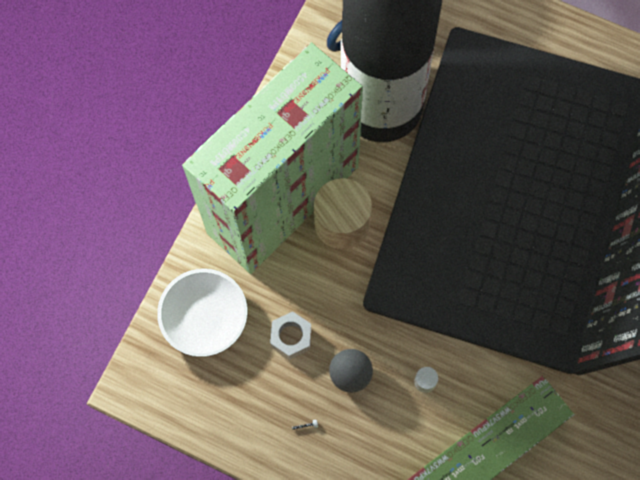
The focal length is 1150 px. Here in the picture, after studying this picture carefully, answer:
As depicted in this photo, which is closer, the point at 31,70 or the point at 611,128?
the point at 611,128

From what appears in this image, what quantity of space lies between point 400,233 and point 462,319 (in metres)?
0.11

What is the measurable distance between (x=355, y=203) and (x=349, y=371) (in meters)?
0.17

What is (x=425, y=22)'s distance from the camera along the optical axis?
0.99m

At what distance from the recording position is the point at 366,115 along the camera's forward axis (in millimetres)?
1159

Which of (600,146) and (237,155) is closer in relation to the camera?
(237,155)

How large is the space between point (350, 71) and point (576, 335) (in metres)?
0.34

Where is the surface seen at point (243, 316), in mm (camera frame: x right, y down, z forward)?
(-76, 76, 1139)

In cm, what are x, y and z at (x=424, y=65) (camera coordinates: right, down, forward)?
(9.8, -16.3, 107.5)

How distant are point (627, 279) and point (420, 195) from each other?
22.9 centimetres

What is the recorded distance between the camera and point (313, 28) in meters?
1.26

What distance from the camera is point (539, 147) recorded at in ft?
3.94

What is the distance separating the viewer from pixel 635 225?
111.1 centimetres

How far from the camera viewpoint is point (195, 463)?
1727mm

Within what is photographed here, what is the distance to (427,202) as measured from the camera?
46.68 inches

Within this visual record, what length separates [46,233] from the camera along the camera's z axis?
1.84 metres

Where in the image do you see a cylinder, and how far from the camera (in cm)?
(342, 213), 113.8 cm

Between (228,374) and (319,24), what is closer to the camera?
(228,374)
